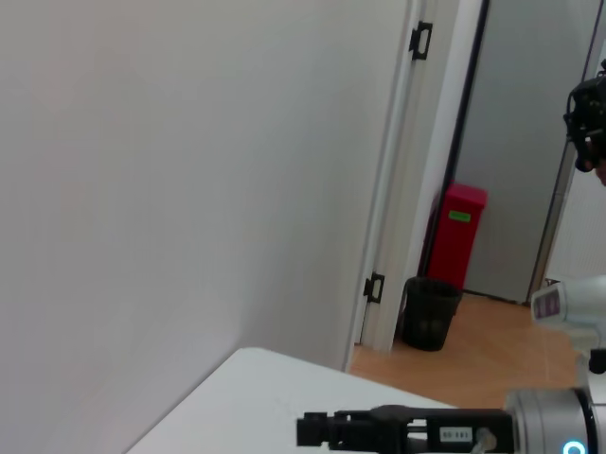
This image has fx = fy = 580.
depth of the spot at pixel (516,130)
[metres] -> 2.68
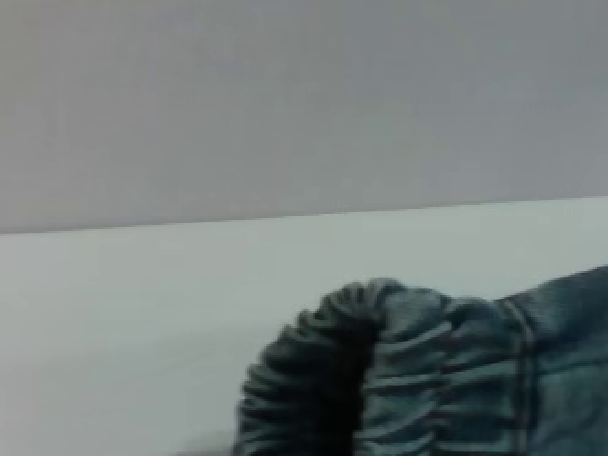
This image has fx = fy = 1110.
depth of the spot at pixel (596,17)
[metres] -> 0.48
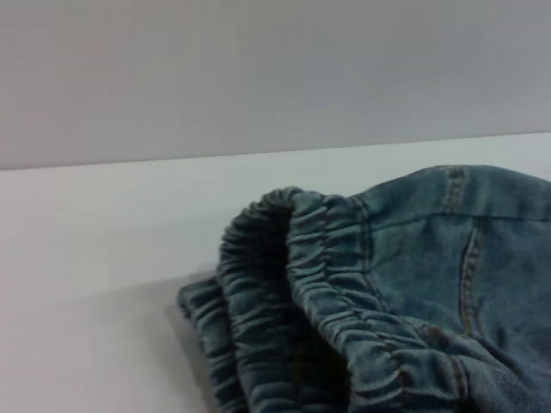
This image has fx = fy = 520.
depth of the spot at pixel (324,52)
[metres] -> 0.42
